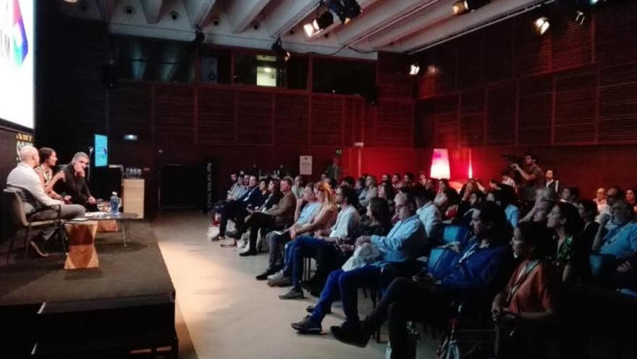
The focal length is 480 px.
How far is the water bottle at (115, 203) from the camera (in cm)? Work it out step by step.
Edges: (114, 191), (115, 215)
Real size ≈ 28.5 cm
Apparent size = √((115 - 114)² + (215 - 191)²) = 24 px
Distance = focal length × real size / apparent size = 480 × 28.5 / 24 = 570.0 cm
